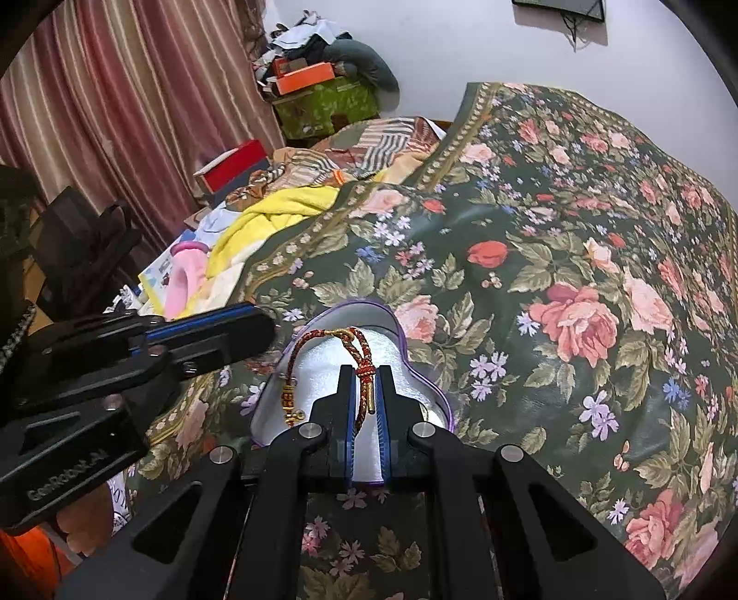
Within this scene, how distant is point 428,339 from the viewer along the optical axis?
0.179 m

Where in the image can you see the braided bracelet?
(357, 344)

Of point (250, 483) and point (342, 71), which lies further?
point (342, 71)

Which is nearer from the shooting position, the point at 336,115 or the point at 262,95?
the point at 336,115

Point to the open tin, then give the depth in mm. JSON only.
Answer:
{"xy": [323, 373], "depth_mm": 154}

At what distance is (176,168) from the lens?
1.210 metres

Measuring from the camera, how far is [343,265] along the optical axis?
0.752ft

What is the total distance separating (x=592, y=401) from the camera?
0.349 ft

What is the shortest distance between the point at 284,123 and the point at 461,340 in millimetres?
1726

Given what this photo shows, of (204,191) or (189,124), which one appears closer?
(204,191)

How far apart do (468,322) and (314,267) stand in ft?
0.442

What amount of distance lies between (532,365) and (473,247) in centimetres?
9.8

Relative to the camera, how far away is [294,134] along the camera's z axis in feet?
4.709

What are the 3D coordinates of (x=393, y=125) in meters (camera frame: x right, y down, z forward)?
(0.120, -0.625, 0.847)

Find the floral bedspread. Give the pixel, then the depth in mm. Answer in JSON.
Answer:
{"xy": [577, 230], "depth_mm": 177}

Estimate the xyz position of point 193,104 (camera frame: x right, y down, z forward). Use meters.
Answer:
(-0.944, -1.145, 1.110)

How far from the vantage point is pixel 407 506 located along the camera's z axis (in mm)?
120

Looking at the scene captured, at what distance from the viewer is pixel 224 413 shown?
0.173 metres

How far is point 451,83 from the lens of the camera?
1066mm

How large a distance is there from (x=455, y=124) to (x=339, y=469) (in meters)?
0.586
